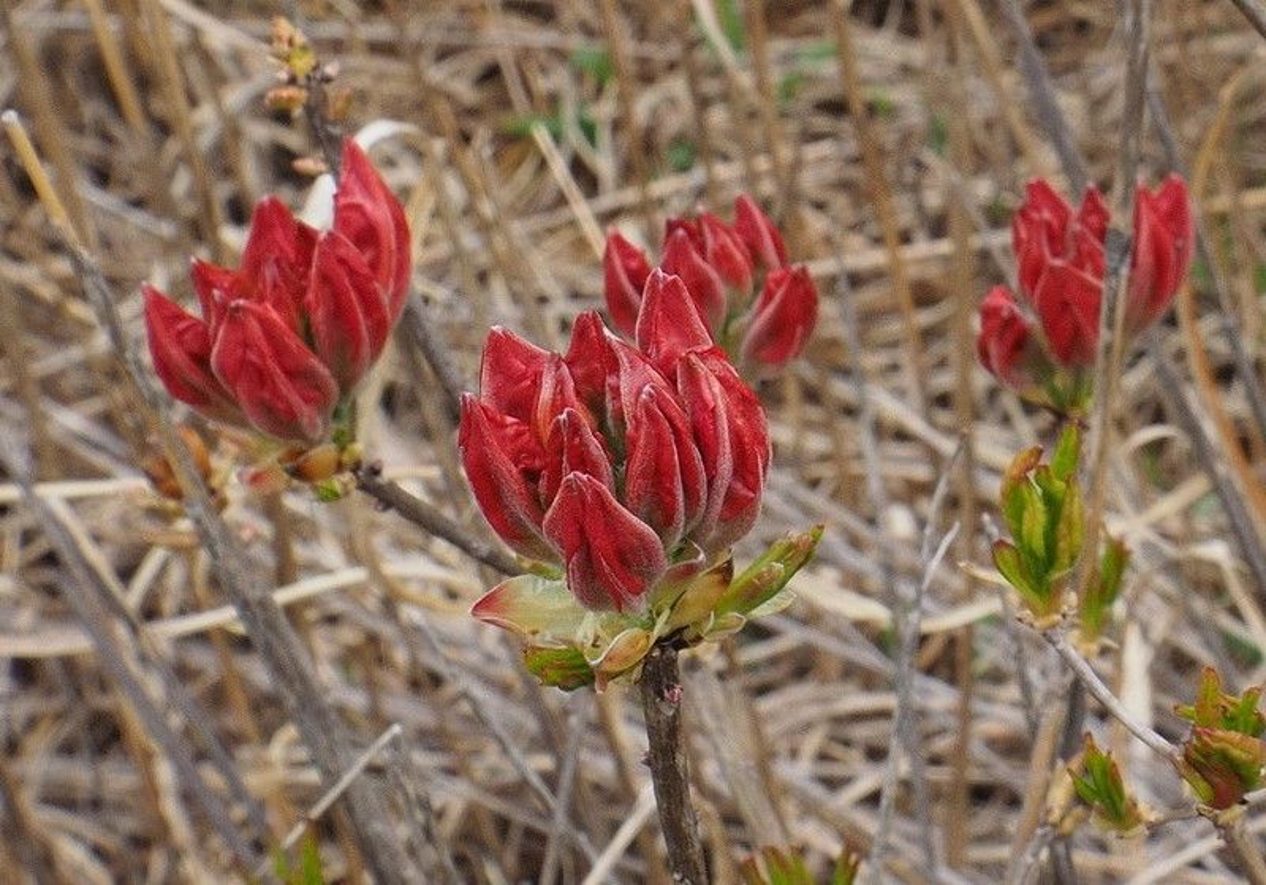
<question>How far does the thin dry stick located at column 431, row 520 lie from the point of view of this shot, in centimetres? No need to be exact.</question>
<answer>49 cm.</answer>
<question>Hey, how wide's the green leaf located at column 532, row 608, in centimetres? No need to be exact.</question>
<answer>1 cm.</answer>
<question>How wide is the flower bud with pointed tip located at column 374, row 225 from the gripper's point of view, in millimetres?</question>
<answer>12 mm.</answer>
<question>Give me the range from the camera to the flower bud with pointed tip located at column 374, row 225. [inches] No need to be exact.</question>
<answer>19 in.</answer>
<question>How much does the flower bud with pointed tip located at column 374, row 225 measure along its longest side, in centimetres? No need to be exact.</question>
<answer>4 cm.</answer>
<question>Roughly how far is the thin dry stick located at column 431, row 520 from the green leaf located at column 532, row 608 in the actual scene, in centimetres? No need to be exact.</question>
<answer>8 cm.</answer>
